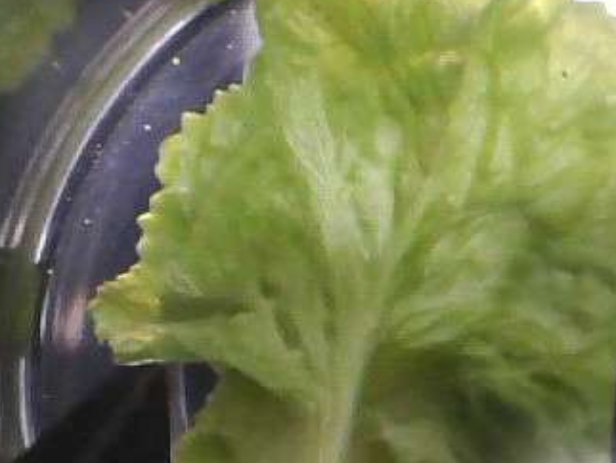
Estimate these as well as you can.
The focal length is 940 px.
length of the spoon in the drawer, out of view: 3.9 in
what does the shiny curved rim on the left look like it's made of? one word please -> plastic
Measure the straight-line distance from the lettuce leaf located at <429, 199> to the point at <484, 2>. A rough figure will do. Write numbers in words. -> twenty-nine millimetres
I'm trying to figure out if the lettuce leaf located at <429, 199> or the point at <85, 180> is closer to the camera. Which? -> the lettuce leaf located at <429, 199>
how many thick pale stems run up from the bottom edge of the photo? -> just one
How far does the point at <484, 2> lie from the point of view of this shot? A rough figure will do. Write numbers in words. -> one hundred twenty-nine millimetres
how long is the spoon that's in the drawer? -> 3.9 in
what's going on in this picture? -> a close-up of a frilly green leaf that looks like lettuce, with a shiny curved rim and a dark surface behind it on the left.
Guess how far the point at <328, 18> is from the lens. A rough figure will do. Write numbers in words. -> one hundred thirty-two millimetres
